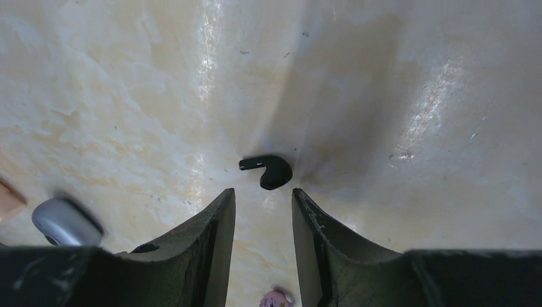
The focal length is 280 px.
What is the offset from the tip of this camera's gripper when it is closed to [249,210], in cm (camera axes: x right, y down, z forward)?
(-1.0, 1.5, 3.1)

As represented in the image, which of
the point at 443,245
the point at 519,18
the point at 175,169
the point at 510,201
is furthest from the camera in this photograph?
the point at 175,169

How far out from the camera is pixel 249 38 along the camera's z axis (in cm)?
12.2

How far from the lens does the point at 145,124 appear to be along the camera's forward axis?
0.172m

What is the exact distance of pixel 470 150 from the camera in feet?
0.375

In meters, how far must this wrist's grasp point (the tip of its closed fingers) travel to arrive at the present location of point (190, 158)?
0.056

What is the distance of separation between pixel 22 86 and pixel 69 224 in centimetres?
12.1

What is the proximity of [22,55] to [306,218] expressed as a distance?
0.686 ft

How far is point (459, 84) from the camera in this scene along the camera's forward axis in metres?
0.103

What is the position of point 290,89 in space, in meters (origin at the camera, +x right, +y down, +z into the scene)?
(0.009, -0.030, 0.127)

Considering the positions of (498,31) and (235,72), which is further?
(235,72)

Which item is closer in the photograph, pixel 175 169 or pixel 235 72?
pixel 235 72

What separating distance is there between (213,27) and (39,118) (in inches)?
6.88

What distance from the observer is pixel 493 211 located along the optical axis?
0.124 meters

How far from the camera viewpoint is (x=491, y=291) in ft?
0.103

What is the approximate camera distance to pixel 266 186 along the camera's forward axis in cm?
15.1

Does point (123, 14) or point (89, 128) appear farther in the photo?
point (89, 128)

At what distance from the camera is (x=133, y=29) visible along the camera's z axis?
0.139 metres

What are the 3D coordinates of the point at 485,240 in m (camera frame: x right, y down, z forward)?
(0.105, 0.041, 0.133)

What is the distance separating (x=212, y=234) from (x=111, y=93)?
0.130m

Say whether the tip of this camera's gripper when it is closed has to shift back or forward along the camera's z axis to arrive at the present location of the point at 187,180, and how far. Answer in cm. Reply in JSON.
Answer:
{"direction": "forward", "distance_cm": 3.7}

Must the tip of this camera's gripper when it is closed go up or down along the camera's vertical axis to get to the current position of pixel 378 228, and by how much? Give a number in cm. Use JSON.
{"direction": "down", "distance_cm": 2.0}

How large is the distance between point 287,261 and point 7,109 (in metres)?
0.246

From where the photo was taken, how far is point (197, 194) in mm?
191

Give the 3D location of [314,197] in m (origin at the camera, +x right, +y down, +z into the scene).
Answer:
(0.025, 0.024, 0.156)

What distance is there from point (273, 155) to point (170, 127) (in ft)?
0.216

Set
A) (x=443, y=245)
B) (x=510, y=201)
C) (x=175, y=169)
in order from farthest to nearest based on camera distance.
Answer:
(x=175, y=169) → (x=443, y=245) → (x=510, y=201)
